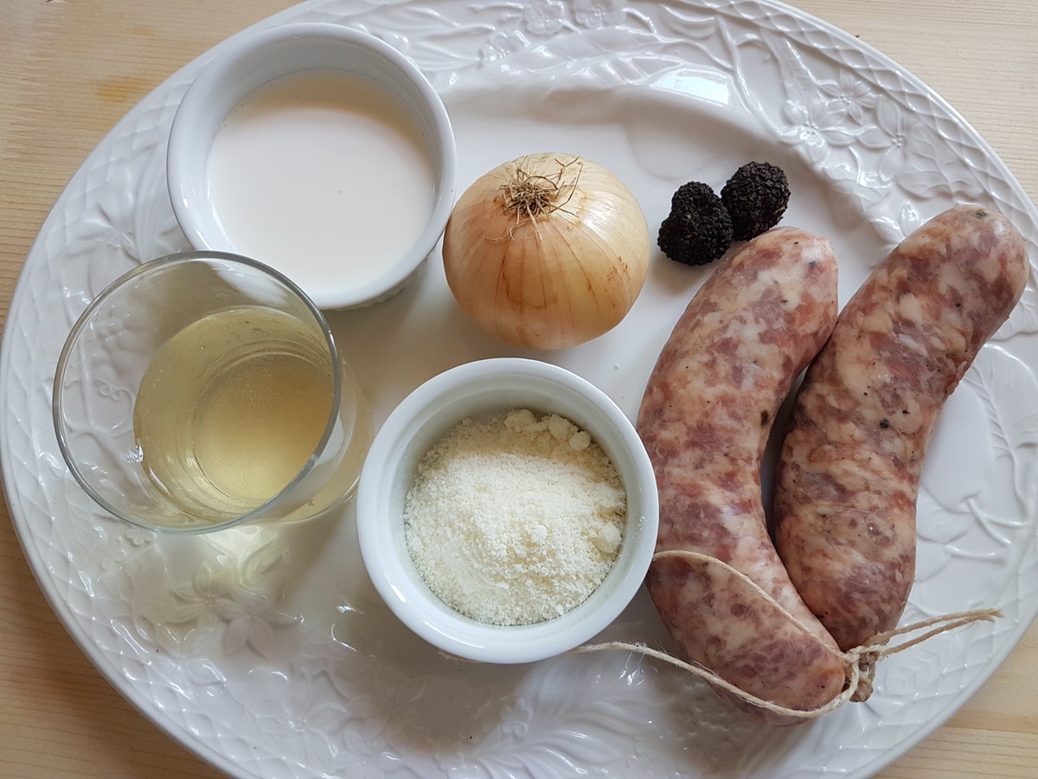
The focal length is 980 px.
the glass tumbler how wide
The glass tumbler: about 8.2 cm.

longest dimension the raw pork sausage seen at (x=725, y=468)
Looks like 13.5 cm.

Tell me if the yellow onion would slide into a 3.1 cm opening without touching the sides.
No.

Quick check: the white ceramic bowl seen at (x=437, y=422) wider than 7 cm?
Yes.

Measure the width of the grated parmesan cheese from the image.
Approximately 6.1 cm.

